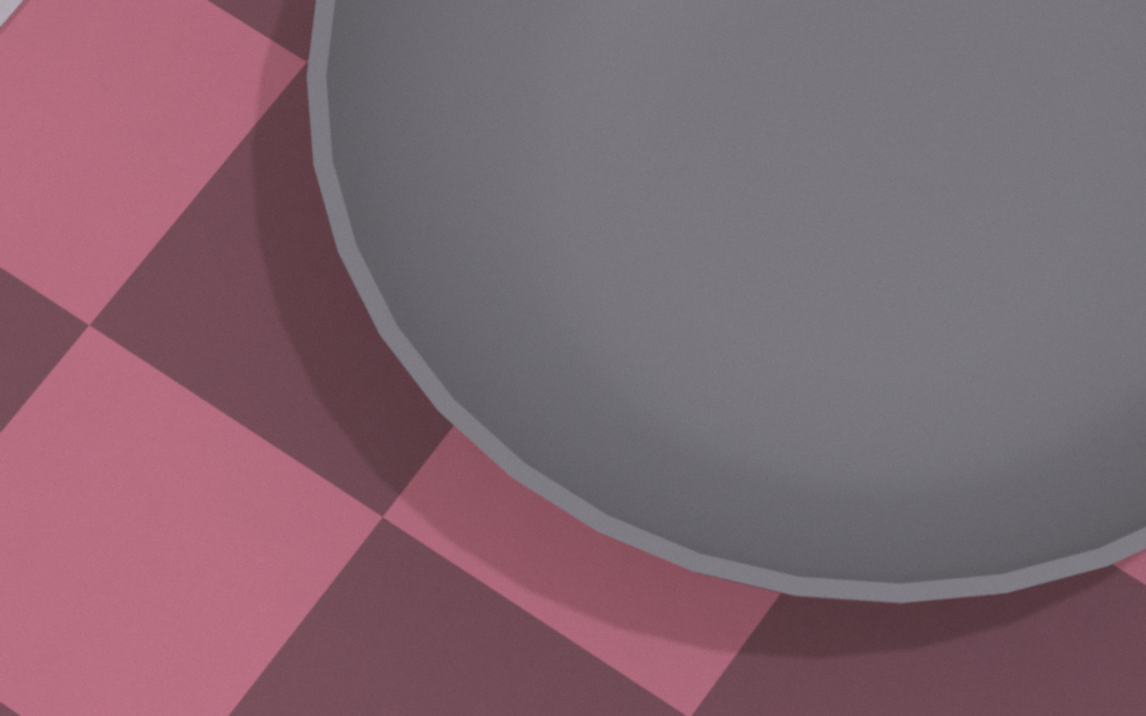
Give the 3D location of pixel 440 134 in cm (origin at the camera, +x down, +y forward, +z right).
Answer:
(-3.6, 66.7, -2.1)

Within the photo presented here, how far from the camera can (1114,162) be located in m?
0.677

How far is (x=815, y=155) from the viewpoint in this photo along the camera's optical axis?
67.9 centimetres

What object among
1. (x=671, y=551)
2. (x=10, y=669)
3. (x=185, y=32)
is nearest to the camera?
(x=671, y=551)

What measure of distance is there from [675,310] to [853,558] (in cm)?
6.0

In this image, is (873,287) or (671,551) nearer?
(671,551)

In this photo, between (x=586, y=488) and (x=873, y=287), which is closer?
(x=586, y=488)

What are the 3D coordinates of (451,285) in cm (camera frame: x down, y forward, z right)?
(-1.1, 65.3, -1.9)

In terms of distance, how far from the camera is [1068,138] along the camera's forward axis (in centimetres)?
68.0

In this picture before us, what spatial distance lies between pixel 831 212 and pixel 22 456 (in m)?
0.138

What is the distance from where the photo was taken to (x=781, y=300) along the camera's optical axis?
0.668 metres

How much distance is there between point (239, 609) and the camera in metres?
0.652

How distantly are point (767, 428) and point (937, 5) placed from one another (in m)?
0.083

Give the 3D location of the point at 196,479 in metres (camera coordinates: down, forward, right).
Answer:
(0.020, 0.661, -0.061)

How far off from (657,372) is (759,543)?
4.3 centimetres

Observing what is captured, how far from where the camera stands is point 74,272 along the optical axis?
0.677 meters

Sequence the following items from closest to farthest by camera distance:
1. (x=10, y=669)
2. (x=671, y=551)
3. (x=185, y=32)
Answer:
(x=671, y=551)
(x=10, y=669)
(x=185, y=32)

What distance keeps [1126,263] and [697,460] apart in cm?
8.0

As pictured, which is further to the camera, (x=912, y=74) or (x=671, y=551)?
(x=912, y=74)

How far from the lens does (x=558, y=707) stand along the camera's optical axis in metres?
0.644

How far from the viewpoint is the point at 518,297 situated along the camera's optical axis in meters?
0.660

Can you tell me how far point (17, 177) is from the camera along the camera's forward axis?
0.684m

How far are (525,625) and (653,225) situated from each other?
0.072 m
